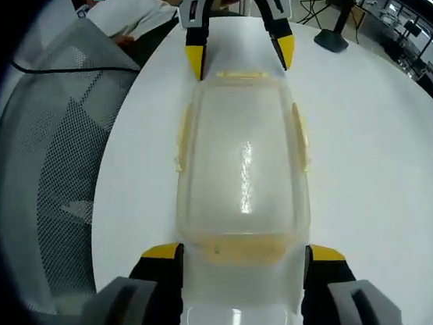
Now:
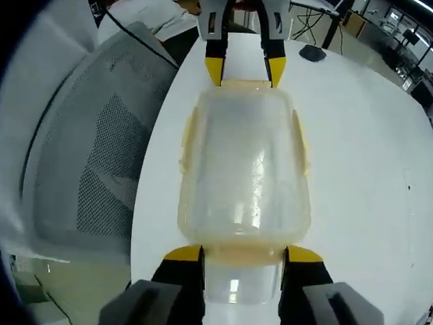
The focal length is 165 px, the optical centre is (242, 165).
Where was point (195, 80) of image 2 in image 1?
[155, 91]
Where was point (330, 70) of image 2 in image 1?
[357, 67]
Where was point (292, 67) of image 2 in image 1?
[309, 61]
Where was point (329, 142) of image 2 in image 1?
[373, 195]
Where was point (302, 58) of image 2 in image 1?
[319, 48]
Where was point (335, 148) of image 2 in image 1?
[379, 205]
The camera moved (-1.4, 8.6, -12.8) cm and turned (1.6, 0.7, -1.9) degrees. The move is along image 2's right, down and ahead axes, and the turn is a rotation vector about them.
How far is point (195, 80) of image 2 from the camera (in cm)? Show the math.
In image 1: (155, 91)
Lens distortion: too large to triangulate
Depth ≈ 30.8 cm
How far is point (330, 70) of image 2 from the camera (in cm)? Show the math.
In image 1: (357, 67)
Lens distortion: too large to triangulate
Depth ≈ 36.3 cm
